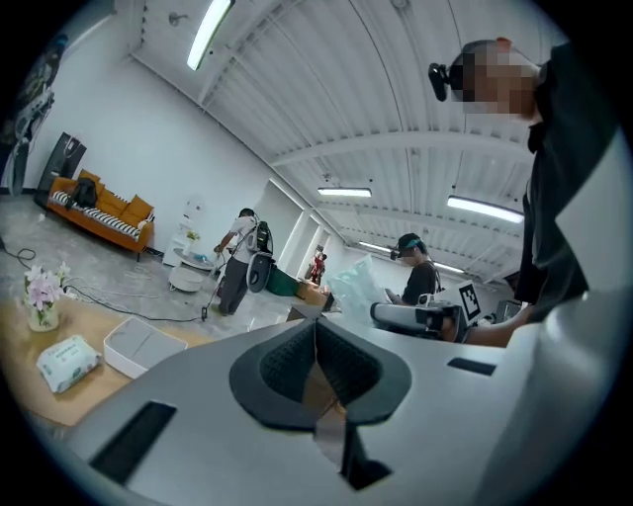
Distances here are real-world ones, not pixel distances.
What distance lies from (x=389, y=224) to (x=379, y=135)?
9.114 feet

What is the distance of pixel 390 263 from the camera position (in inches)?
191.55

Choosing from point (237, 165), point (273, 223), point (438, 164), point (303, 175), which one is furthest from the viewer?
point (273, 223)

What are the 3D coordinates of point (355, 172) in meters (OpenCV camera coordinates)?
(0.767, -1.425, 2.549)

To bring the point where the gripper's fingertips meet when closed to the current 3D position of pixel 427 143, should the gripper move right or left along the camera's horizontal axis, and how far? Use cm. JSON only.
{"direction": "right", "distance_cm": 125.1}

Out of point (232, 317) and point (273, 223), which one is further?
point (273, 223)

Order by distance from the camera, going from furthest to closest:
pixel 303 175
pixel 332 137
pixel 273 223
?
pixel 273 223, pixel 303 175, pixel 332 137

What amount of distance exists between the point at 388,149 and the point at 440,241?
307.0 centimetres

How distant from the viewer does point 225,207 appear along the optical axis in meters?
2.719

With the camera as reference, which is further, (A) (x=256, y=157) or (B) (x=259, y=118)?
(A) (x=256, y=157)

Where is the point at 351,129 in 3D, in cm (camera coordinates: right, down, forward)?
(51.3, -164.3, 170.3)

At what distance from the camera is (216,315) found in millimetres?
1507

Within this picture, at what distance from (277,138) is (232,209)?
1677mm

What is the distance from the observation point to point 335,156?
92.84 inches

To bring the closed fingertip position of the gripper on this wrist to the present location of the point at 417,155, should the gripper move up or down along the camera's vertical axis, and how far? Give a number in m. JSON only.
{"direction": "up", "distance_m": 1.317}

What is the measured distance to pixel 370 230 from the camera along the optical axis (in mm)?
4868

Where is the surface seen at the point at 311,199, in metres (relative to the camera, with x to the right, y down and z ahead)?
(-0.101, -1.463, 4.264)

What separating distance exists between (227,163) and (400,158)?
3.091 meters

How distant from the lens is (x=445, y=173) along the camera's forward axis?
1567 mm

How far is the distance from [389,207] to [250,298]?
11.485ft

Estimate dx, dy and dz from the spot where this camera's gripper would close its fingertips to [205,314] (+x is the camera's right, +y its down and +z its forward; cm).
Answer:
(-119.4, 66.9, 121.4)

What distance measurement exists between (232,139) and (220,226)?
1.822m

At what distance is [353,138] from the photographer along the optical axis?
70.19 inches

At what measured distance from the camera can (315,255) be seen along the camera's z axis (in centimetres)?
532.2

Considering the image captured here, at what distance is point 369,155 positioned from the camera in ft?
6.664

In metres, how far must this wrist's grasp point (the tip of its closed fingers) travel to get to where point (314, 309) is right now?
0.998
